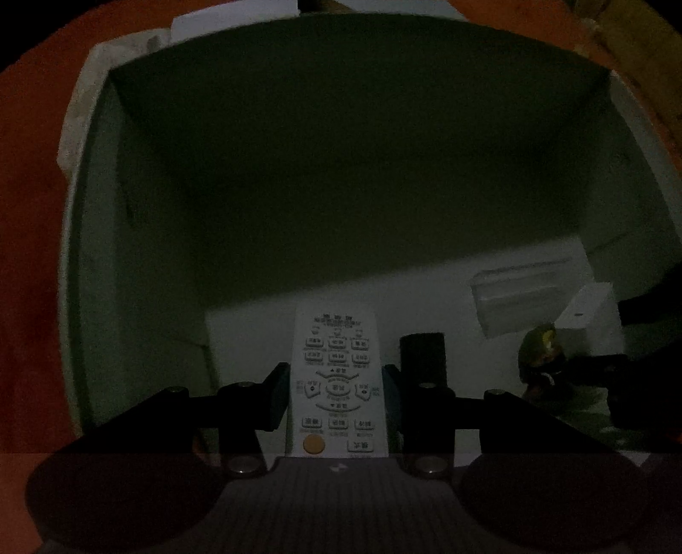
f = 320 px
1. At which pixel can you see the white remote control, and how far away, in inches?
x=336, y=375, 5.9 inches
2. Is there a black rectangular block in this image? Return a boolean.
true
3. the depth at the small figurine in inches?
I'd estimate 7.4 inches.
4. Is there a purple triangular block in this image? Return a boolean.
false
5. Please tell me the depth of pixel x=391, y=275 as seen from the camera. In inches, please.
Pixel x=391, y=275 sits about 8.6 inches away.
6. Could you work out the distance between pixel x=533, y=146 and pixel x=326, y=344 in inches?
approx 10.4 inches
